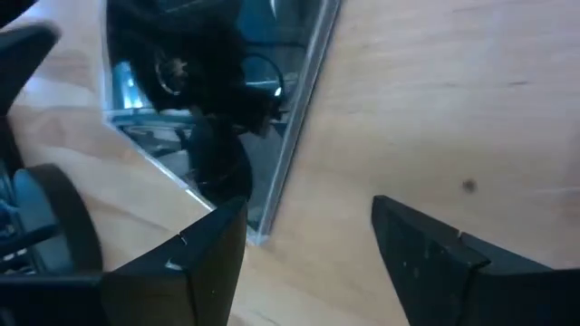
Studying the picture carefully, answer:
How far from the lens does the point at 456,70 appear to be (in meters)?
0.091

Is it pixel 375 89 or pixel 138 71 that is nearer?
pixel 375 89

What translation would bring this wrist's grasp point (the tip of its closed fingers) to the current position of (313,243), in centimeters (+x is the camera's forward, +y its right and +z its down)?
(3.5, 0.1, 2.0)

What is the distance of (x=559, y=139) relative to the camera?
82mm

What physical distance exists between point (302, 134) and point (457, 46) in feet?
0.214

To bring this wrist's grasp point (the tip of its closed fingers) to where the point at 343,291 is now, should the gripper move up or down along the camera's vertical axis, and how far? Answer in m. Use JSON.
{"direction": "down", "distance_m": 0.043}

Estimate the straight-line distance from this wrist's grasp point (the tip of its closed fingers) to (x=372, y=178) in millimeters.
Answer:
27

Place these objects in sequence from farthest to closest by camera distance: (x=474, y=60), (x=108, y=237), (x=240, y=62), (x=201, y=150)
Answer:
(x=108, y=237), (x=201, y=150), (x=240, y=62), (x=474, y=60)

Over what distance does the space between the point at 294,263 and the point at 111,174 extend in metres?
0.183

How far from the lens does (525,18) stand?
7.9 centimetres

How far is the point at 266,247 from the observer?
6.46 inches

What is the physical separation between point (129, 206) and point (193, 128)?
12.7cm

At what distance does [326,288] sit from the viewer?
0.483ft

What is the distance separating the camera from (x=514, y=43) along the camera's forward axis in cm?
8.2

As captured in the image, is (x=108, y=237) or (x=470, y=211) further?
(x=108, y=237)

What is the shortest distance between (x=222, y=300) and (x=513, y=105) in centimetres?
10.0

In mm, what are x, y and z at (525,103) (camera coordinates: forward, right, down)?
(84, 68, -17)

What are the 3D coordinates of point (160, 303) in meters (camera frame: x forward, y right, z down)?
(0.048, -0.021, 0.023)

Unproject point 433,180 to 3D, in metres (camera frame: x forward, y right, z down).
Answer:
(0.104, 0.051, 0.006)

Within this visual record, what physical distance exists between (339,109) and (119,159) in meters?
0.192

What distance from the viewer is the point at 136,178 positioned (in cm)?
22.2

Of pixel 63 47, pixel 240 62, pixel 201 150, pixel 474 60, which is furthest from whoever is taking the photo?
pixel 63 47

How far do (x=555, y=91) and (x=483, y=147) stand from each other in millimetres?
22

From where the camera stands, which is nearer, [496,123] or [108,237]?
[496,123]

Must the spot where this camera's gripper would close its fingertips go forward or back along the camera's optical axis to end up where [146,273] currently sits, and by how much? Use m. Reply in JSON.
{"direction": "back", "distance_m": 0.053}

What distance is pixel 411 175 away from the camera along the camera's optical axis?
10.8 cm

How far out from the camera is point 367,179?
119 mm
